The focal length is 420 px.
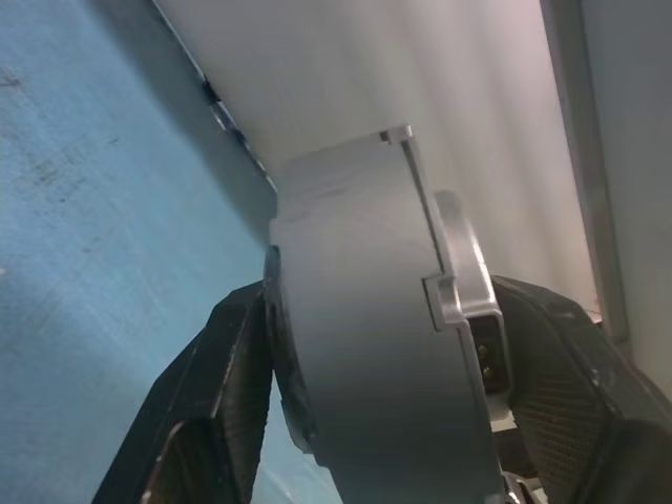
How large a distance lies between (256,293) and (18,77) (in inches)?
8.42

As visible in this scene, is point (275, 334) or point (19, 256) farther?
point (19, 256)

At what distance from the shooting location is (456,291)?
73mm

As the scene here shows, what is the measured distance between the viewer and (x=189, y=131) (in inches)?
16.21

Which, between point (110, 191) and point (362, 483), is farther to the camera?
point (110, 191)

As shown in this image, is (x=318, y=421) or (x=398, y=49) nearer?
(x=318, y=421)

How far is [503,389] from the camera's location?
0.08 m

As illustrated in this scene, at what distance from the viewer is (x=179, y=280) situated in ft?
0.85

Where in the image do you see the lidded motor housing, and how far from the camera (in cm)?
[368,337], 7.2 cm

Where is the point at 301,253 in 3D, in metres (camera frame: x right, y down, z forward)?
(-0.007, 0.000, 0.079)

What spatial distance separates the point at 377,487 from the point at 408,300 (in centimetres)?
3.6

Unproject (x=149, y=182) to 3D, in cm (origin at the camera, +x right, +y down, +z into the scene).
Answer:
(-13.0, -5.0, 28.5)

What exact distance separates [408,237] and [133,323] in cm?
17.3

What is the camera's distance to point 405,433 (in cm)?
7.2

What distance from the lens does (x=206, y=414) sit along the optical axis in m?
0.06

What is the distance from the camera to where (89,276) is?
0.620 ft

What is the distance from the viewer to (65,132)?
223 mm
